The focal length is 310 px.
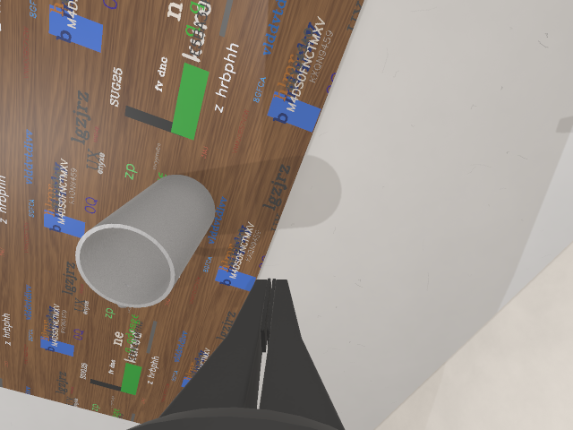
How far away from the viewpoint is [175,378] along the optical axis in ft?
1.44

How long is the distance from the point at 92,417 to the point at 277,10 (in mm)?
616

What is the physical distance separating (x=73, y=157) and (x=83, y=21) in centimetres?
12.4

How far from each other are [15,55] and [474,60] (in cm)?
40.0

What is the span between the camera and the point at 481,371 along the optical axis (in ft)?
1.62

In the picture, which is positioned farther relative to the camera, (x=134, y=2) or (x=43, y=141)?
(x=43, y=141)

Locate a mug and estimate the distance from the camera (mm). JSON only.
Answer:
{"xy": [136, 258], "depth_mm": 282}

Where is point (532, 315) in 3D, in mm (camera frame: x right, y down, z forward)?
(364, 149, 460)

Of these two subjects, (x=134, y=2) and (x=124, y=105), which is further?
(x=124, y=105)

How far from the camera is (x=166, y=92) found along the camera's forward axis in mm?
282

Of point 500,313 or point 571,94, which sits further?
point 500,313

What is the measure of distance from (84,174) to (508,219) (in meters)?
0.44

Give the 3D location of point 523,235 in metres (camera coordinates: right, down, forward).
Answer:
(0.249, 0.021, 0.327)

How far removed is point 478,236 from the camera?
0.33 meters

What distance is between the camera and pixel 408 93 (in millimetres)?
276

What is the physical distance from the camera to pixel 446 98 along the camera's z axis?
0.28 meters

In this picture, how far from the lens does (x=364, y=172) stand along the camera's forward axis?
30.7cm

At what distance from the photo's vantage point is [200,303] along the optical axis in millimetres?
381
